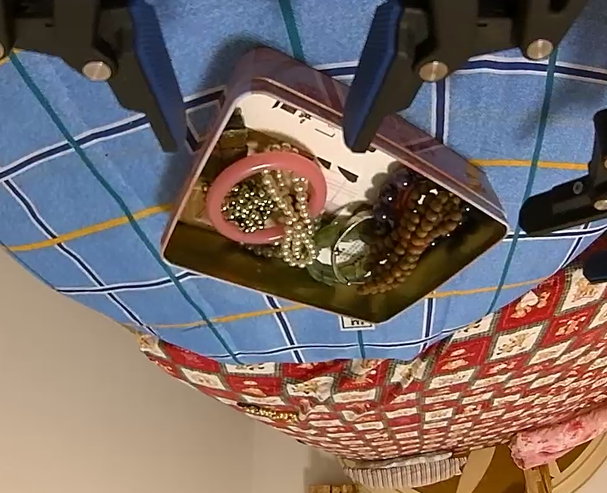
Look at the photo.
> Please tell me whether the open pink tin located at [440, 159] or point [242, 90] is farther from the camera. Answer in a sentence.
Checking the open pink tin located at [440, 159] against point [242, 90], the farther from the camera turns out to be the open pink tin located at [440, 159].
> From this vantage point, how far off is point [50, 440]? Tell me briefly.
The camera depth at point [50, 440] is 37.8 inches.
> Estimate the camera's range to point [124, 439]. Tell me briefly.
The depth of point [124, 439] is 51.4 inches.
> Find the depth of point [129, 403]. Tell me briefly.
The camera depth at point [129, 403] is 55.1 inches.
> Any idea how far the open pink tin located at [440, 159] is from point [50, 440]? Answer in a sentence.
The open pink tin located at [440, 159] and point [50, 440] are 55.7 inches apart.
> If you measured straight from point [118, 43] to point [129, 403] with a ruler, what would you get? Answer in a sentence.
In the real scene, point [118, 43] and point [129, 403] are separated by 66.0 inches, point to point.
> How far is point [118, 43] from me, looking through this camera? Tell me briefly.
The camera's distance to point [118, 43] comes out to 2.6 inches.
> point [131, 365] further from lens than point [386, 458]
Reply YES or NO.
NO
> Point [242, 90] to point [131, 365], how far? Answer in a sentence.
The real-world distance between point [242, 90] and point [131, 365] is approximately 64.0 inches.
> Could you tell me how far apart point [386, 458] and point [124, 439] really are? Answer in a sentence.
The segment joining point [386, 458] and point [124, 439] has a length of 50.3 inches.
